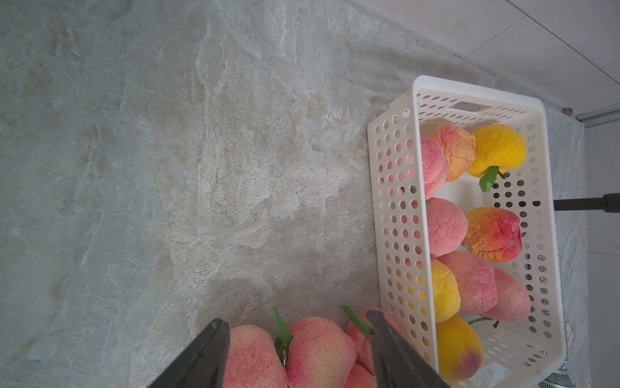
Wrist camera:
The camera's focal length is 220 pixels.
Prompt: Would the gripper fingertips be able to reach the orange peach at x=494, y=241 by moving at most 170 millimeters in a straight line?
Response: no

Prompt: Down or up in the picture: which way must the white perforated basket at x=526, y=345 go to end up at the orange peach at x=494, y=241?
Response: up

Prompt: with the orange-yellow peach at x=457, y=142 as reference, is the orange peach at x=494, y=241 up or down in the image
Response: down

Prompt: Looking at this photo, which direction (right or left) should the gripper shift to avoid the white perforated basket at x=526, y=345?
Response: left

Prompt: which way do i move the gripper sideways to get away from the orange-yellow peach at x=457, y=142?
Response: left

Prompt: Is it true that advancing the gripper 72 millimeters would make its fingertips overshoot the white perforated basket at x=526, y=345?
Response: no

